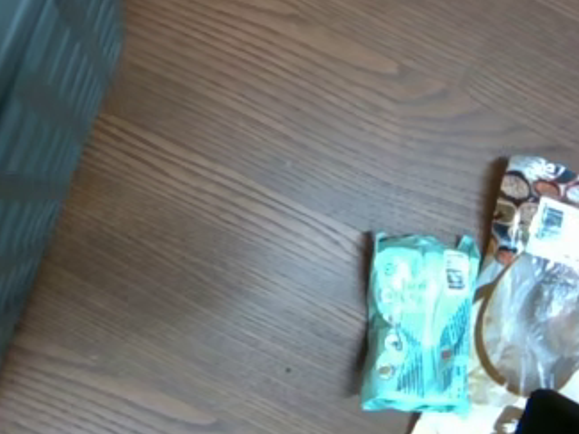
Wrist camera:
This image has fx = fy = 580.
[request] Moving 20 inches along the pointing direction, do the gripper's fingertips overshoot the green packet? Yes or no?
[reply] yes
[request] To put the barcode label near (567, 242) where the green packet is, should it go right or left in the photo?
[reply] left
